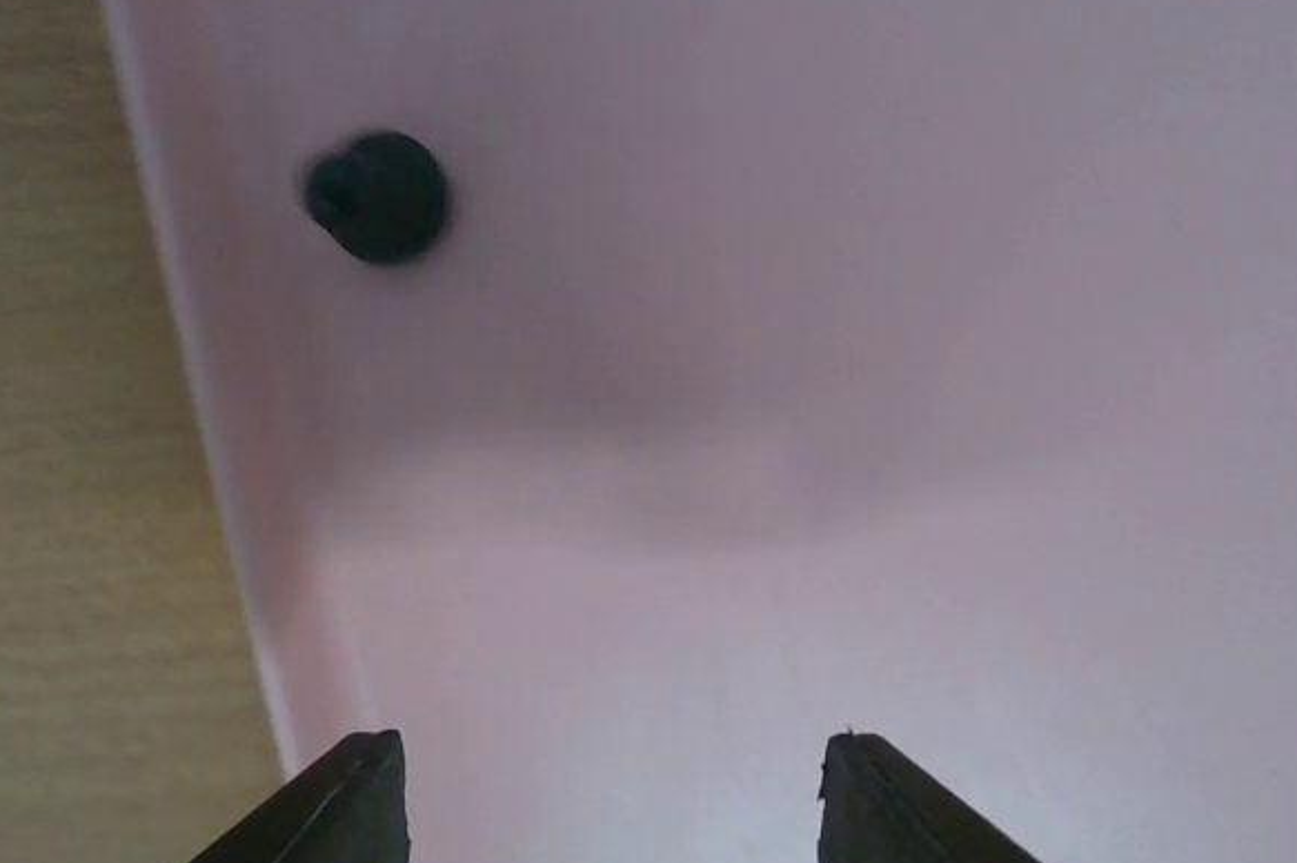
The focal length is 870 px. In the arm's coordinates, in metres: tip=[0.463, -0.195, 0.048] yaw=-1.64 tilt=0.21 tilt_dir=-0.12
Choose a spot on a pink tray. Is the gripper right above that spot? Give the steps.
Pink tray: at (853, 368)
Spot straight below the gripper: (614, 666)
Gap right in the picture ≈ 0.031 m
Gap up in the picture ≈ 0.043 m
Picture right, in the arm's axes = (cos(yaw), sin(yaw)) = (cos(-1.64), sin(-1.64)) = (-0.069, -0.998)
Picture up, in the arm's axes = (-sin(yaw), cos(yaw)) = (0.998, -0.069)
Move = gap right × picture right + gap up × picture up = 0.031 × (-0.069, -0.998) + 0.043 × (0.998, -0.069) = (0.041, -0.034) m
Target = tip + move = (0.463, -0.195) + (0.041, -0.034) = (0.504, -0.229) m
Distance to move = √(0.041² + (-0.034)²) = 0.053 m
Lined up (within 0.02 m)? 0.053 ≥ 0.02, so no
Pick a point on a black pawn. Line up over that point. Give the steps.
Black pawn: at (379, 196)
Spot straight below the gripper: (614, 666)
Gap right in the picture ≈ -0.025 m
Gap up in the picture ≈ 0.063 m
Picture right, in the arm's axes = (cos(yaw), sin(yaw)) = (cos(-1.64), sin(-1.64)) = (-0.069, -0.998)
Picture up, in the arm's axes = (-sin(yaw), cos(yaw)) = (0.998, -0.069)
Move = gap right × picture right + gap up × picture up = -0.025 × (-0.069, -0.998) + 0.063 × (0.998, -0.069) = (0.065, 0.021) m
Target = tip + move = (0.463, -0.195) + (0.065, 0.021) = (0.528, -0.174) m
Distance to move = √(0.065² + 0.021²) = 0.068 m
Lined up already (within 0.02 m)? 0.068 ≥ 0.02, so no
